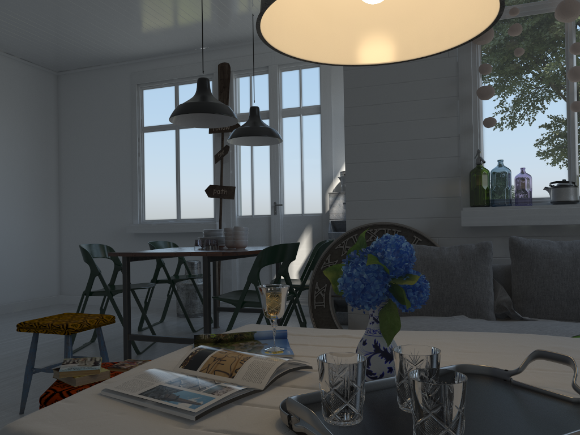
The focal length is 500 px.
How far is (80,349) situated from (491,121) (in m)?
4.05

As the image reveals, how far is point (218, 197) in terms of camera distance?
22.2ft

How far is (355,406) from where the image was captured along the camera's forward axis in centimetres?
92

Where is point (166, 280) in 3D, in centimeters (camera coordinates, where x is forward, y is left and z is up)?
(552, 136, -59)

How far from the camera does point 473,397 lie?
1.06 m

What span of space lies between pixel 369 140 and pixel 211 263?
12.3 ft

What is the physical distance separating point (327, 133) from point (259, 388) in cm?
556

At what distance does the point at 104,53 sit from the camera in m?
7.20

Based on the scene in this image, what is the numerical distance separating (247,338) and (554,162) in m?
2.88

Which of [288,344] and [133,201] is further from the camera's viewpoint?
[133,201]

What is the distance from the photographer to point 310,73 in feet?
21.7

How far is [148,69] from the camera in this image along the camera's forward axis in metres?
7.42

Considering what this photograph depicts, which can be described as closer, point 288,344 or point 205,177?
point 288,344

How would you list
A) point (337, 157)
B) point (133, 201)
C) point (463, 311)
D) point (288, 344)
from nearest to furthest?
point (288, 344), point (463, 311), point (337, 157), point (133, 201)

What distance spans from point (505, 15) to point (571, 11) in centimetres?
46

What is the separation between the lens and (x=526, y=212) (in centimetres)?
338

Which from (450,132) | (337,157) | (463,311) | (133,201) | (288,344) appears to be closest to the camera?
(288,344)

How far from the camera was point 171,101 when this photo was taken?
7350 mm

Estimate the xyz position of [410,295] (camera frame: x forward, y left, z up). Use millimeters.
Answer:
(1167, -281, -160)

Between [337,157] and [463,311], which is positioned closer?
[463,311]

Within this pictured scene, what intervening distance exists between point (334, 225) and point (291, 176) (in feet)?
3.87

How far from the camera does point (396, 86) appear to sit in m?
3.84

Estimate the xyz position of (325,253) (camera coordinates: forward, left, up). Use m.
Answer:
(3.95, -0.28, -0.21)
